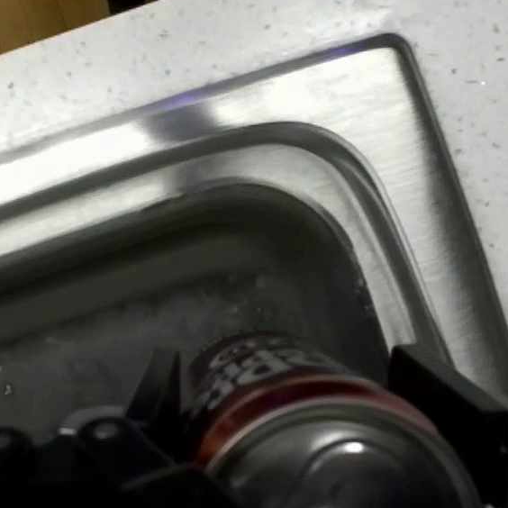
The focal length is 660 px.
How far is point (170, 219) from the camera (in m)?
0.287
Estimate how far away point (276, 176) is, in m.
0.271
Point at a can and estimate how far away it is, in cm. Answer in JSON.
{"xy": [323, 451], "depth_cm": 11.8}
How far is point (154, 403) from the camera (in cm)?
13.4
